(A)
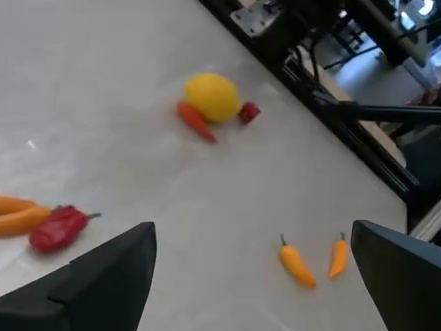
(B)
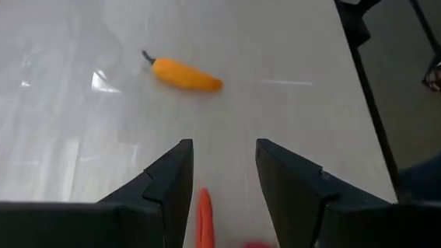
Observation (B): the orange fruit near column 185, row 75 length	5.6 cm
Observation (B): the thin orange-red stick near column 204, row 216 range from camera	15.6 cm
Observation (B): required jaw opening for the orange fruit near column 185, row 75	1.7 cm
